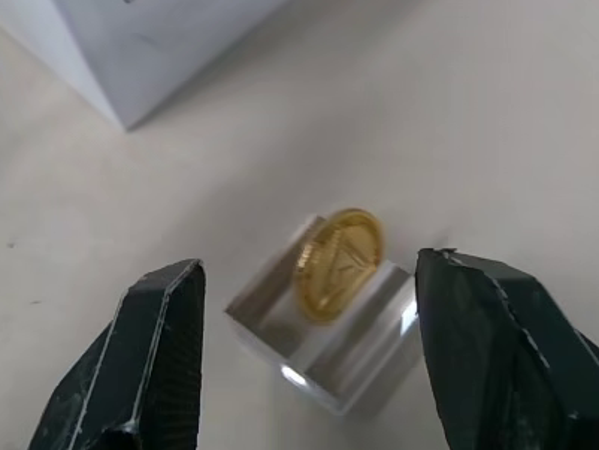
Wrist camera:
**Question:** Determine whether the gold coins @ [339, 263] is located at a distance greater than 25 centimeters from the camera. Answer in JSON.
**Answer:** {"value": false}

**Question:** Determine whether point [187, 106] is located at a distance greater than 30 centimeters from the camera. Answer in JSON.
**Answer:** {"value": false}

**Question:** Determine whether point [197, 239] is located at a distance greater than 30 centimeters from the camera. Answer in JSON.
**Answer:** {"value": false}

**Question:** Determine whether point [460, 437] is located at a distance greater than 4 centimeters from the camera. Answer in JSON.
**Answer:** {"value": true}

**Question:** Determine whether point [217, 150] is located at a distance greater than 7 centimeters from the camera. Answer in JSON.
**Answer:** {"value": true}

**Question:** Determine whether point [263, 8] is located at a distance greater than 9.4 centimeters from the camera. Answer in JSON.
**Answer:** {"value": true}

